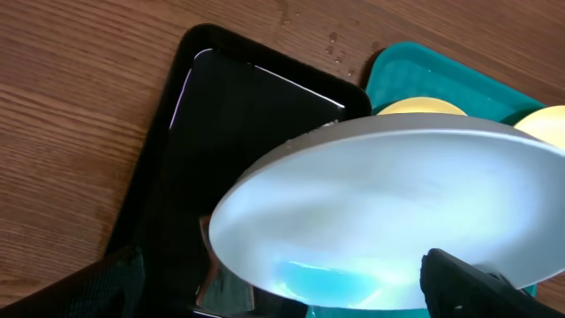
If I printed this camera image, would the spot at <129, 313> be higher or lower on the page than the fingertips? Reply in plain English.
The spot at <129, 313> is lower in the camera image.
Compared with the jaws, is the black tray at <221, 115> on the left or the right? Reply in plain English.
In this image, the black tray at <221, 115> sits on the gripper's left.
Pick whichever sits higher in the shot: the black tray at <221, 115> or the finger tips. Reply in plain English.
In the shot, the black tray at <221, 115> appears higher than the finger tips.
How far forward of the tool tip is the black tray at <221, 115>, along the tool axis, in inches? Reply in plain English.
To be level with the black tray at <221, 115>, the gripper must still advance 8.0 in.
